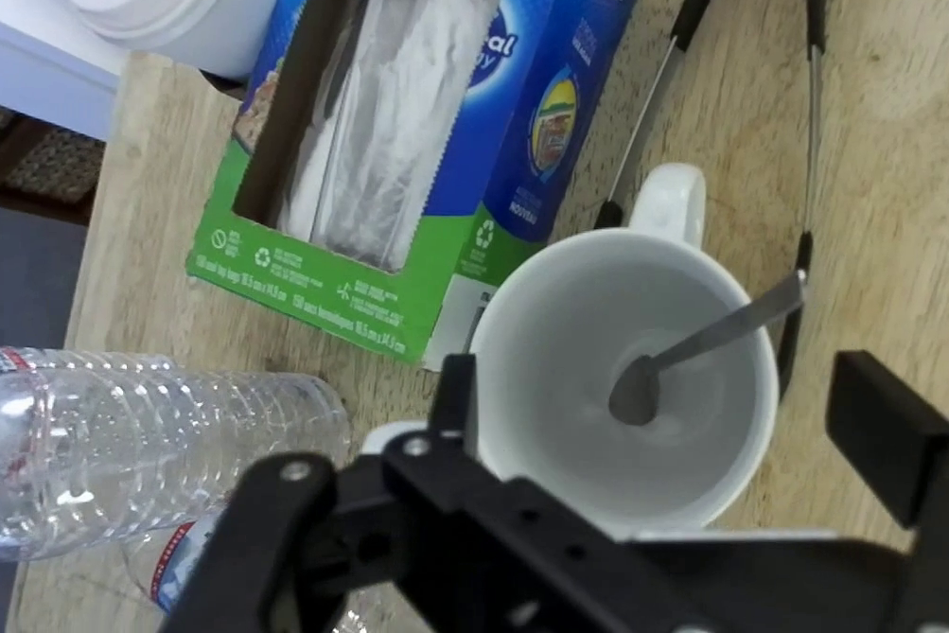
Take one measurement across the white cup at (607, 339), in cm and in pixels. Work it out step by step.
True size ≈ 9.1 cm
Opposite edges: (543, 250), (727, 506)
Size in the image = √((727 - 543)² + (506 - 250)²) = 315 px
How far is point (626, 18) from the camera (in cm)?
33.2
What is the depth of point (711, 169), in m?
0.317
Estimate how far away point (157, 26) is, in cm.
28.1
